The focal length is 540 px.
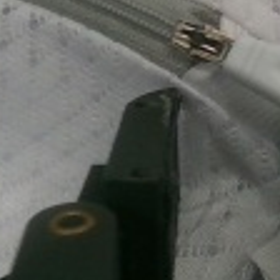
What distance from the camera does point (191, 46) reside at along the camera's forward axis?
4.08 inches

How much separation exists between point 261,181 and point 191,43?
0.030 metres

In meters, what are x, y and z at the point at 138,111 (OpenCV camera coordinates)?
(0.000, -0.005, 0.097)

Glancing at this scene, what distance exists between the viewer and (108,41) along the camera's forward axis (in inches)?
4.71

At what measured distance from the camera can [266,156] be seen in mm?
100

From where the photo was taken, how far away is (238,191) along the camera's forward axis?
0.102 m

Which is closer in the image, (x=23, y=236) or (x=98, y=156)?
(x=23, y=236)

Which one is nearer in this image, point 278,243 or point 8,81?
point 278,243

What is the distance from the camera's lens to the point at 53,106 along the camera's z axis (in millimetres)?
124

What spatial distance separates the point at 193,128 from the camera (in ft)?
0.341

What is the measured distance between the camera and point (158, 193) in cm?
7.6

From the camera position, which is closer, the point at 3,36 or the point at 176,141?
the point at 176,141

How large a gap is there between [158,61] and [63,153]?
29 mm

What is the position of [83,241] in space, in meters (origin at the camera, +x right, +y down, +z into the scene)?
(-0.007, 0.012, 0.069)

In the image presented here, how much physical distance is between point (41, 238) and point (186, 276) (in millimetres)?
38

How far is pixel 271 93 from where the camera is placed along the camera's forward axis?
0.095 m

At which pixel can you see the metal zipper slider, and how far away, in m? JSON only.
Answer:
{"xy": [203, 43], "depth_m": 0.103}
